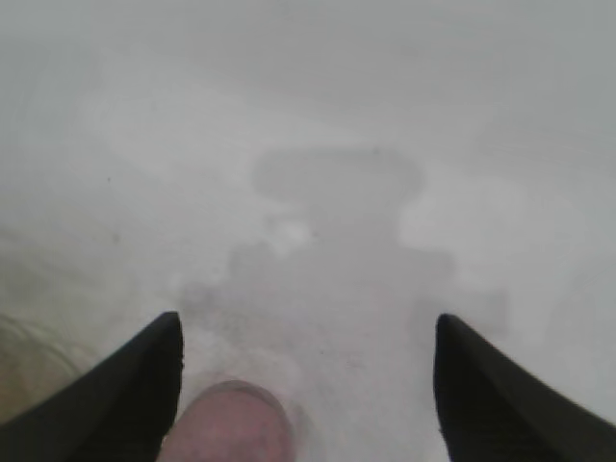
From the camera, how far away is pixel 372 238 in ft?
0.807

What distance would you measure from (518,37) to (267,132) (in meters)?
0.134

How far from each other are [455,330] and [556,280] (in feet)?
0.517

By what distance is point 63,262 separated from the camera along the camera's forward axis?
0.828ft

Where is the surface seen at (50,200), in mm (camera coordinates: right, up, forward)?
(-133, 10, 254)

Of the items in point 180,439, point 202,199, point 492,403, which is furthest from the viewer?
point 202,199

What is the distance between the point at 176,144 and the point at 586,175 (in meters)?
0.204

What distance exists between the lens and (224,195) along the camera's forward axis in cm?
25.0

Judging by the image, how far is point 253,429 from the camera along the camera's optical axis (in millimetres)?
218

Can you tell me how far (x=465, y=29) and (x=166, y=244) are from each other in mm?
185

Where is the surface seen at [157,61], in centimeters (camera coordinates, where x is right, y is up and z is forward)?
(-7.9, 8.2, 25.6)

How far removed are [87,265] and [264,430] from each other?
0.121 meters

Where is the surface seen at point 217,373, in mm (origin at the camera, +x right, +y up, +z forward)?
(-47, -76, 246)

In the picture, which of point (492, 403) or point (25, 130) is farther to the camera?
point (25, 130)

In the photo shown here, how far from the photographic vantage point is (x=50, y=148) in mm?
256

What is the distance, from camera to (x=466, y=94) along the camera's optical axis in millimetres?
248

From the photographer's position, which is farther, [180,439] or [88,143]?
[88,143]

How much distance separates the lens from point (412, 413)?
241 millimetres

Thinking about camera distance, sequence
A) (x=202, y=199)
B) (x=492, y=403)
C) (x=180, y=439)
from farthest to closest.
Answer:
(x=202, y=199)
(x=180, y=439)
(x=492, y=403)

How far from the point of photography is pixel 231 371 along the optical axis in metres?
0.246

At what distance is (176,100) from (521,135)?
174mm

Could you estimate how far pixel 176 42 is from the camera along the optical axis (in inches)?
10.07

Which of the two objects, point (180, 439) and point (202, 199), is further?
point (202, 199)
